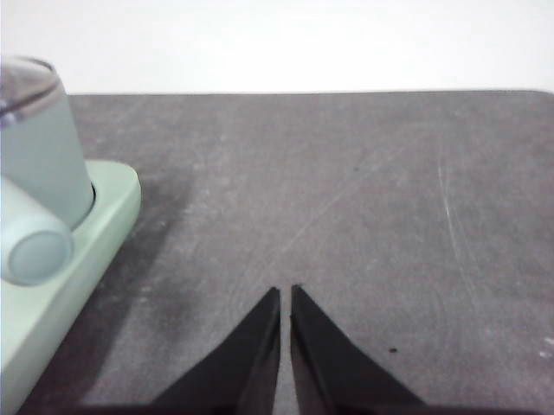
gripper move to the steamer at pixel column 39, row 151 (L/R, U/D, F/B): Left by 6 inches / up by 1 inch / forward by 5 inches.
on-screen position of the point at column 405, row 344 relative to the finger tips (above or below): Below.
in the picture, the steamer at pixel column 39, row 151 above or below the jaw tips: Above.
